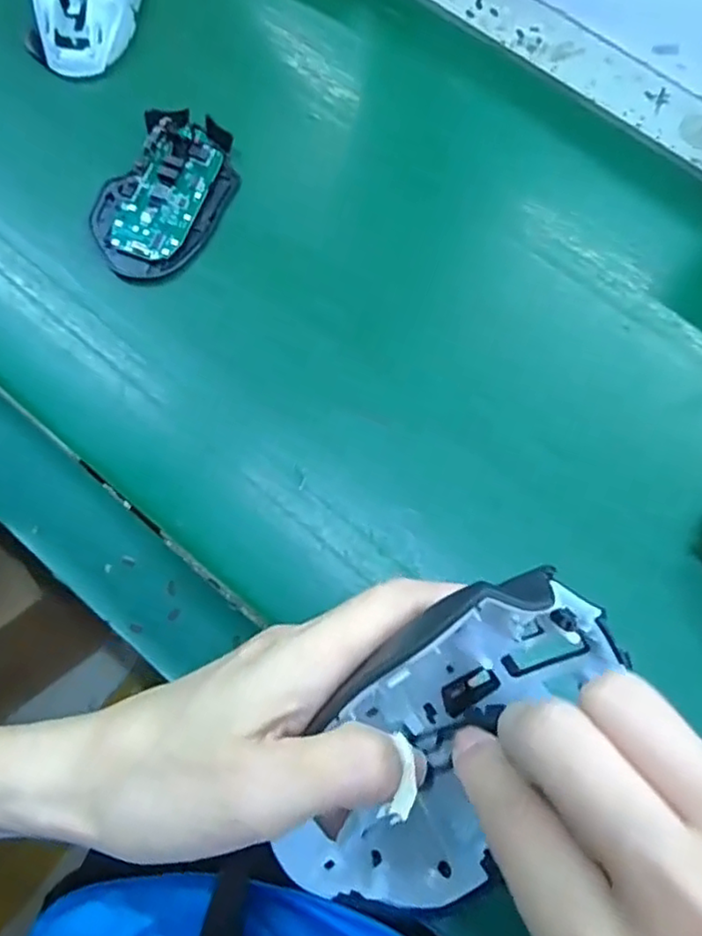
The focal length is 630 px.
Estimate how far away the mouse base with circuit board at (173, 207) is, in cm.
38.8
